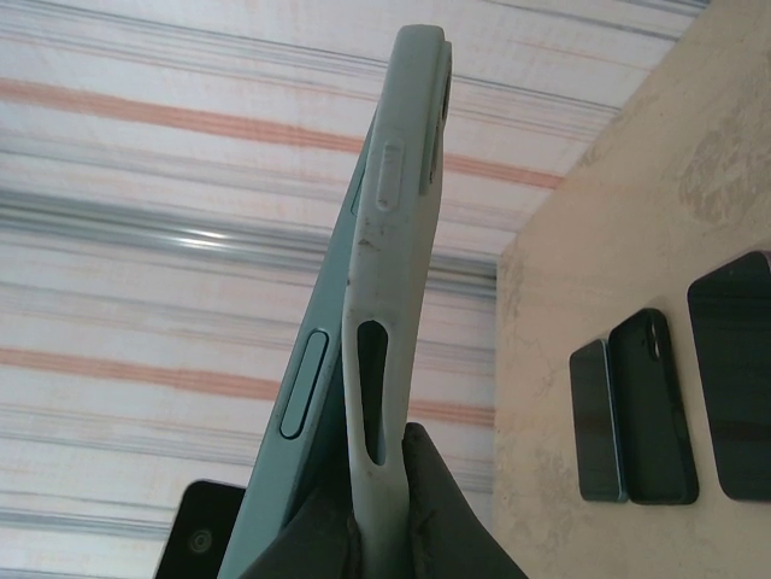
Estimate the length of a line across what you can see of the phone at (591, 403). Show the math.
Actual size: about 14.6 cm
Endpoints: (584, 346), (604, 501)
Size in pixels = sqrt((604 - 584)^2 + (501 - 346)^2) = 156 px
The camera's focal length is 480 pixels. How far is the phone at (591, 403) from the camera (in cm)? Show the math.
Depth = focal length * actual size / size in pixels = 480 * 14.6 / 156 = 44.9 cm
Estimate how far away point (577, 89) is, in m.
0.485
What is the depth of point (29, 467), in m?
0.705
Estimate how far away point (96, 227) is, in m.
0.833
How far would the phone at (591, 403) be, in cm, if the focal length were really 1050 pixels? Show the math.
Depth = focal length * actual size / size in pixels = 1050 * 14.6 / 156 = 98.3 cm
